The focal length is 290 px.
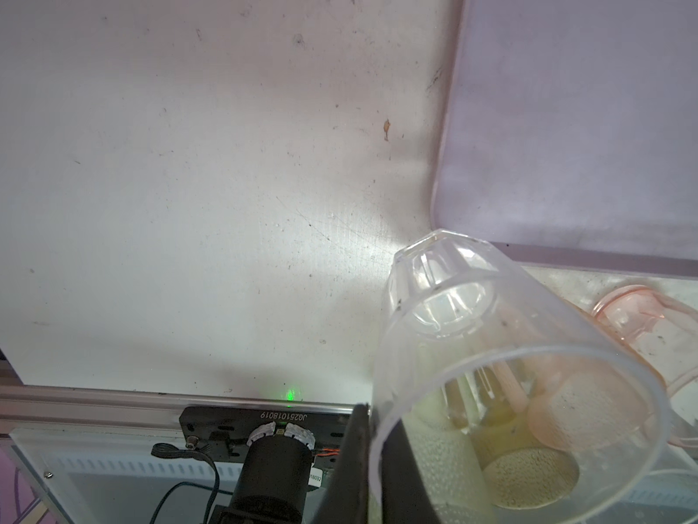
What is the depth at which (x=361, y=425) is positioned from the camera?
83mm

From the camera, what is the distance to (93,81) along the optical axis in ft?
0.587

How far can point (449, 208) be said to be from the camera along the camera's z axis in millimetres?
189

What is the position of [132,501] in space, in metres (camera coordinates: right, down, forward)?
(-0.263, 0.273, 0.384)

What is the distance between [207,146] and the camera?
0.189m

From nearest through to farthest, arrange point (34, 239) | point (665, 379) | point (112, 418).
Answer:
1. point (665, 379)
2. point (34, 239)
3. point (112, 418)

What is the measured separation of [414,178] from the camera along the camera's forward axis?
185mm

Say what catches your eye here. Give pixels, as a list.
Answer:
- clear faceted glass [473, 346]

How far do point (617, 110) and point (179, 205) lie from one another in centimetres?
27.8

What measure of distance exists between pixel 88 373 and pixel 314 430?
0.706 ft

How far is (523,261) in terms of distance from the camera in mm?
199

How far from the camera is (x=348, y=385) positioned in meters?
0.276

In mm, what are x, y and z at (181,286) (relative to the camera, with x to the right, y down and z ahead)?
(-129, 17, 240)

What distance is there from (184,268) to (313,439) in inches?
7.70

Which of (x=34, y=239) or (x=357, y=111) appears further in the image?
(x=34, y=239)

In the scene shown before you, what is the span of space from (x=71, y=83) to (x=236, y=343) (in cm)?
19.1

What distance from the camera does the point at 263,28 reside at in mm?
158

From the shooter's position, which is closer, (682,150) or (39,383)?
(682,150)
